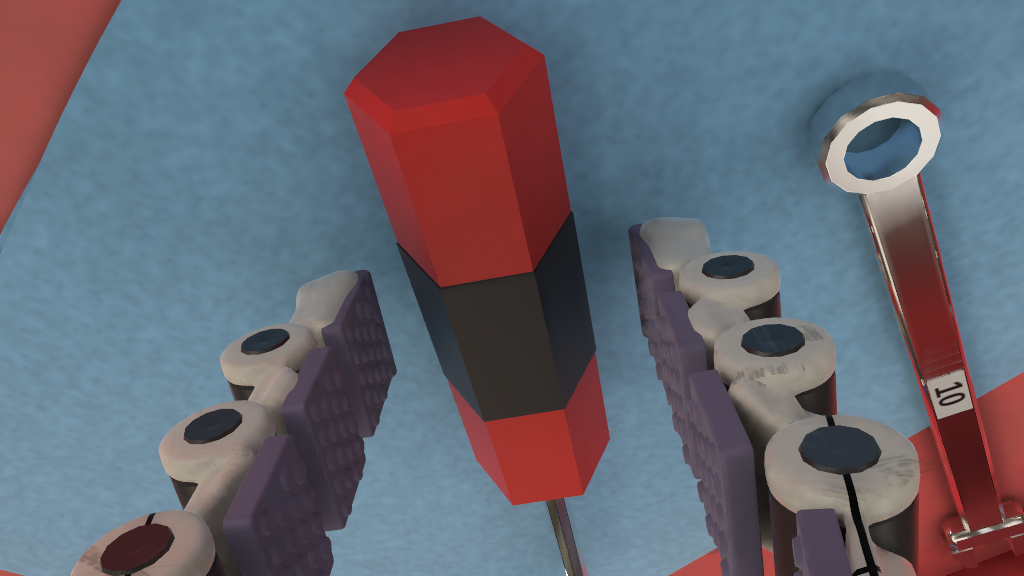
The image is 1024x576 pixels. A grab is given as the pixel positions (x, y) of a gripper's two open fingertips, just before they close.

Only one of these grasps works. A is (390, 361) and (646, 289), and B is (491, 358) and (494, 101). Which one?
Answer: A

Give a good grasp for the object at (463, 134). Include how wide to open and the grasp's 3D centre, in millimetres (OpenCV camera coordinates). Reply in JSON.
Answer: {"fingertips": [[361, 295], [642, 246]], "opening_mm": 54, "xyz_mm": [-2, -3, 165]}

